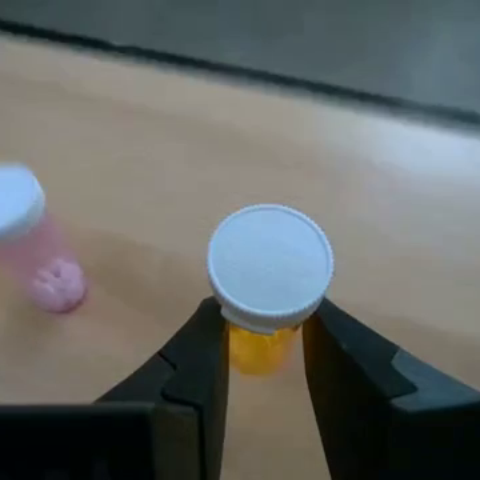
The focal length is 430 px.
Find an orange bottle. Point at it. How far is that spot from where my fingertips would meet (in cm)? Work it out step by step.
Where the fingertips would meet: at (269, 313), depth ≈ 10.9 cm
Orange bottle: at (267, 287), depth ≈ 8.1 cm
Ahead = object depth - fingertip depth = 8.1 - 10.9 = -2.8 cm
Right of the fingertips ≈ -0.3 cm
Down from the fingertips ≈ -1.0 cm
Straight-line distance = sqrt(ahead^2 + right^2 + down^2) = sqrt((-2.8)^2 + (-0.3)^2 + (-1.0)^2) = 3.0 cm
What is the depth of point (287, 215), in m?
0.09
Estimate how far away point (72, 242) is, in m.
0.19
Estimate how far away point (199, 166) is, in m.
0.22
